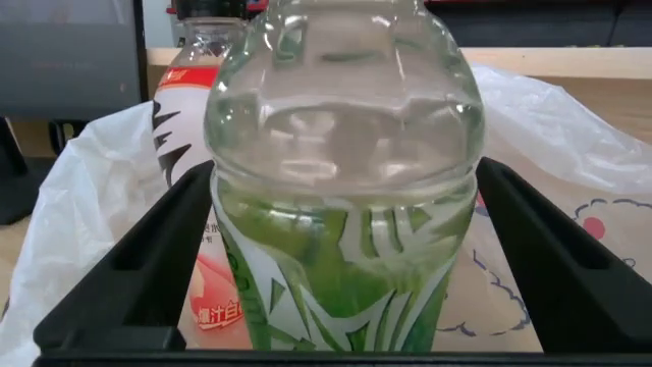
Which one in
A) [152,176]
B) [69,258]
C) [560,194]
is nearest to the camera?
[69,258]

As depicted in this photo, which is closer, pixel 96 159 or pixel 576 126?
pixel 576 126

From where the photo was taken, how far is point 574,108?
168mm

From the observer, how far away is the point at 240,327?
0.575ft

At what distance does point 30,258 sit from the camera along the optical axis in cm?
14.6

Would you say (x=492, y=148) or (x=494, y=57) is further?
(x=494, y=57)

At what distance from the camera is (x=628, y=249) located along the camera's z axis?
16.2cm

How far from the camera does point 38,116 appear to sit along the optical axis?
396 mm

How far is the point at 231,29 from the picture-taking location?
145 mm

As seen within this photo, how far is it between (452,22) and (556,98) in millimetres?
1831

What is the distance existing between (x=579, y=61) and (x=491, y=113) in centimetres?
12.0

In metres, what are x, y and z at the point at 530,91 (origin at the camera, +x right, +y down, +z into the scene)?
(0.108, -0.048, 0.175)

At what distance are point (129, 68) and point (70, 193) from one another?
262mm

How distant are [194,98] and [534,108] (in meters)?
0.163

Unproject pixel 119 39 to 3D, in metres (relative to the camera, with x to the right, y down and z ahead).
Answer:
(-0.230, -0.160, 0.373)

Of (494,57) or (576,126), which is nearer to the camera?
(576,126)

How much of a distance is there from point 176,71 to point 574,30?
2.008 m

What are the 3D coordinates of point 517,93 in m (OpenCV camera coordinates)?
(0.101, -0.047, 0.175)

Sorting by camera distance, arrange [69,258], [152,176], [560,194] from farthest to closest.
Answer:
[152,176], [560,194], [69,258]

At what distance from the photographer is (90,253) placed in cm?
16.1

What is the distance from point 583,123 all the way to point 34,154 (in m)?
0.730

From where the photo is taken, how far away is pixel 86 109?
391 millimetres

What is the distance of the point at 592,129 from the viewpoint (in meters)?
0.162
